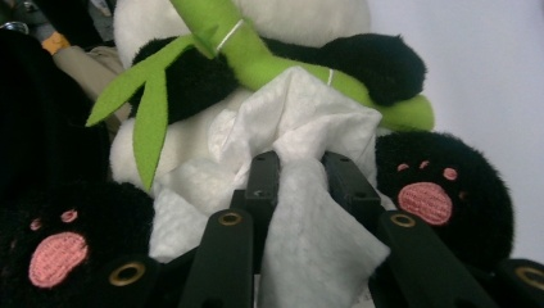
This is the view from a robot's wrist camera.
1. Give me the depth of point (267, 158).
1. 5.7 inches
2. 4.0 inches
2. 4.0 inches
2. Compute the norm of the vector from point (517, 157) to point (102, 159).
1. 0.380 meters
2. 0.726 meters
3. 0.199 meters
1. 0.380 meters
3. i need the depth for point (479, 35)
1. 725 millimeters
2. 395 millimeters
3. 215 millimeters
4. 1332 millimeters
3. 215 millimeters
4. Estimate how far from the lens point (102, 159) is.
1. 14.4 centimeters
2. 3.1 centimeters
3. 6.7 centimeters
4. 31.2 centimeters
4. 31.2 centimeters
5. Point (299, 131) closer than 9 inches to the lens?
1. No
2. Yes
2. Yes
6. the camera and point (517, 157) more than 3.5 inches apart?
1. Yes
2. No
1. Yes
